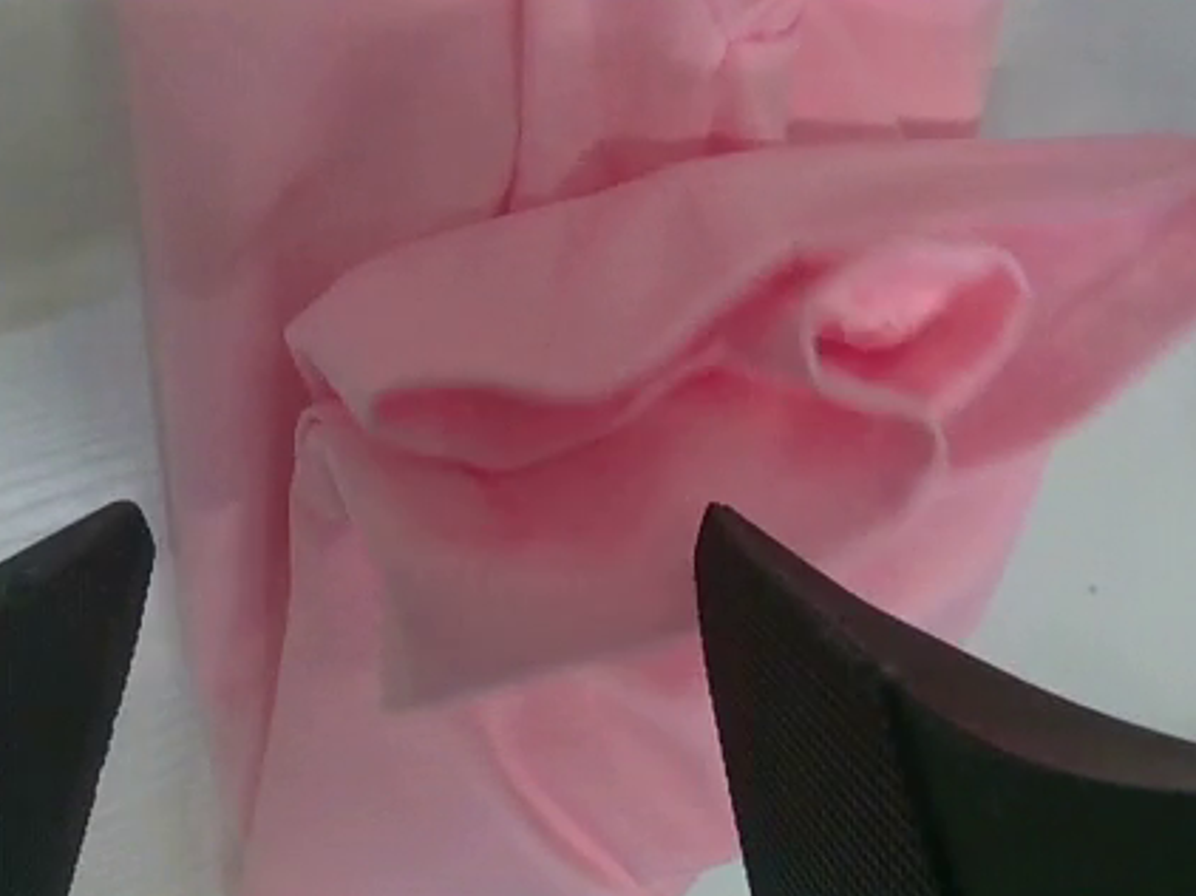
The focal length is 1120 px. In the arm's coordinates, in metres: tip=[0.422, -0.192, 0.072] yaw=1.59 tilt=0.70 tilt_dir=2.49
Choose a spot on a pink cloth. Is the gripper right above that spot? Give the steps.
Pink cloth: pixel (582, 216)
Spot straight below the gripper: (312, 424)
Gap right in the picture ≈ 0.053 m
Gap up in the picture ≈ 0.030 m
Picture right, in the arm's axes = (cos(yaw), sin(yaw)) = (cos(1.59), sin(1.59)) = (-0.019, 1.000)
Picture up, in the arm's axes = (-sin(yaw), cos(yaw)) = (-1.000, -0.019)
Move = gap right × picture right + gap up × picture up = 0.053 × (-0.019, 1.000) + 0.030 × (-1.000, -0.019) = (-0.031, 0.052) m
New position = tip + move = (0.422, -0.192) + (-0.031, 0.052) = (0.391, -0.140) m
Length of the move = √((-0.031)² + 0.052²) = 0.061 m
Lined up (within 0.02 m)? 0.061 ≥ 0.02, so no
